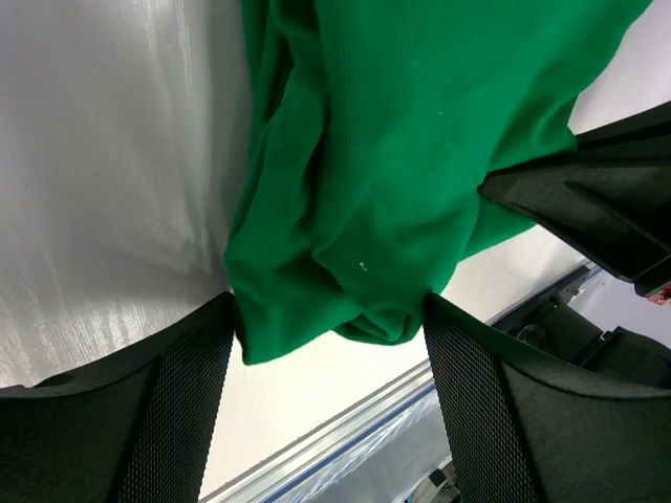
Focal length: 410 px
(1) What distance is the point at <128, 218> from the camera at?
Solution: 11.0 centimeters.
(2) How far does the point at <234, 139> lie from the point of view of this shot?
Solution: 11.5 centimeters.
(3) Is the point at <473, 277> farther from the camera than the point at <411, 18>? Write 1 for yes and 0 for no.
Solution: 1
